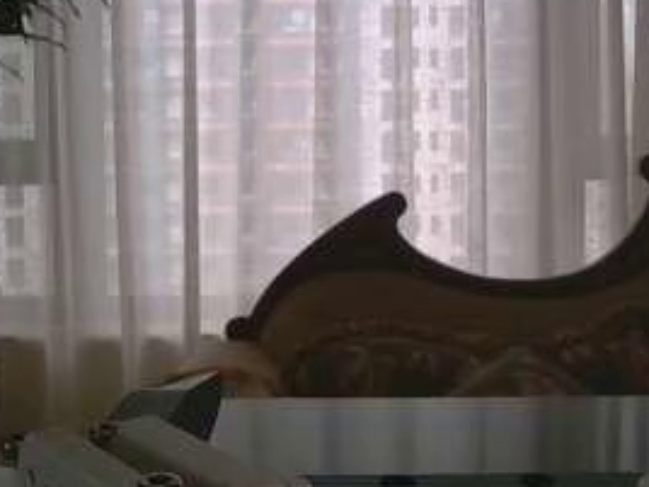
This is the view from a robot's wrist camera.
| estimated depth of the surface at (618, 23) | 8.0 feet |
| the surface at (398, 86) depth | 8.2 feet |
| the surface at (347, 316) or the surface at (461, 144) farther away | the surface at (461, 144) |
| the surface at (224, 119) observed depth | 8.3 feet |
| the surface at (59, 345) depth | 8.6 feet |
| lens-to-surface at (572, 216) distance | 8.2 feet |
